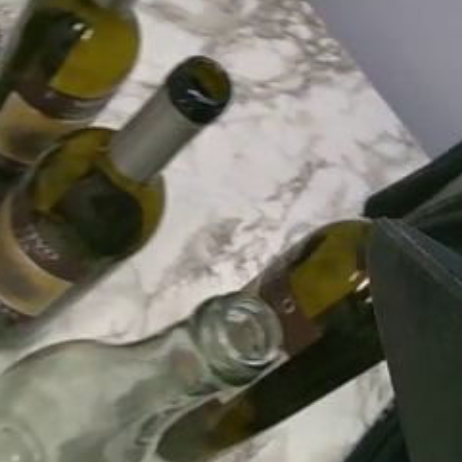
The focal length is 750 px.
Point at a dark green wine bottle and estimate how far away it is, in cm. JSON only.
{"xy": [71, 48], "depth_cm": 42.2}
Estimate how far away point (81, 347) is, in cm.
34.7
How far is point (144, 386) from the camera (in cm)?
29.6
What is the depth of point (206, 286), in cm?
62.9
